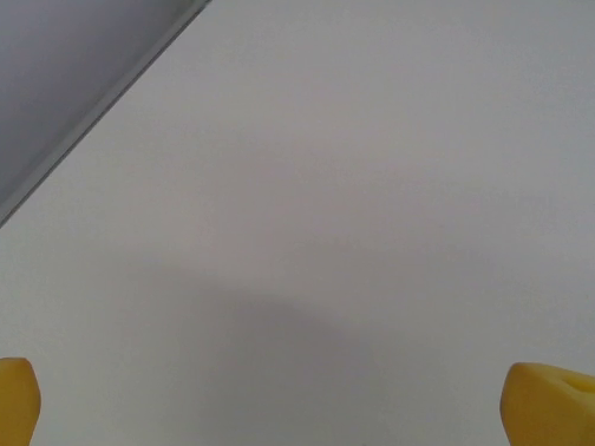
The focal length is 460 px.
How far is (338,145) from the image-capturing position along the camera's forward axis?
0.300m

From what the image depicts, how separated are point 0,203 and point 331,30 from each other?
0.291 meters

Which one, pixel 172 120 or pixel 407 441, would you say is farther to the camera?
pixel 172 120

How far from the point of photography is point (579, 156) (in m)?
0.286

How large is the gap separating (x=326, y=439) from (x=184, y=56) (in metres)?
0.304

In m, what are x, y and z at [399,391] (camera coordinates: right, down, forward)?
(0.045, 0.074, 0.208)

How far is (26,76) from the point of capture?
33.0cm

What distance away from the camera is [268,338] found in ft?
0.736

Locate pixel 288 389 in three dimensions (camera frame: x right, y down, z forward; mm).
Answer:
(-4, 75, 209)

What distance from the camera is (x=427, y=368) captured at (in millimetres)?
213

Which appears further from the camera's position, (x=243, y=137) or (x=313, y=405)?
(x=243, y=137)

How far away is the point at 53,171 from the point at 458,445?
0.280 m

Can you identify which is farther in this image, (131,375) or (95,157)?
(95,157)

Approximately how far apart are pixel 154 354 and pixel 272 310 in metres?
0.061

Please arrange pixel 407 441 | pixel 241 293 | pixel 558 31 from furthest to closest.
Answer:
1. pixel 558 31
2. pixel 241 293
3. pixel 407 441

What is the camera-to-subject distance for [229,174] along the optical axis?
0.948 ft

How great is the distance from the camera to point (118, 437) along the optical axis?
0.653 feet

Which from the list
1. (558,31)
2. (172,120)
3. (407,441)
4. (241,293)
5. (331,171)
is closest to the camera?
(407,441)

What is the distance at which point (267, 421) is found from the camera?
202mm

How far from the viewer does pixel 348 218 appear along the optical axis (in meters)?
0.265

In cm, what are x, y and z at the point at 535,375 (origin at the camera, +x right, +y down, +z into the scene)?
(4.4, 2.8, 8.8)

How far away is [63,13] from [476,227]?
0.336 m

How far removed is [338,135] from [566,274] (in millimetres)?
152
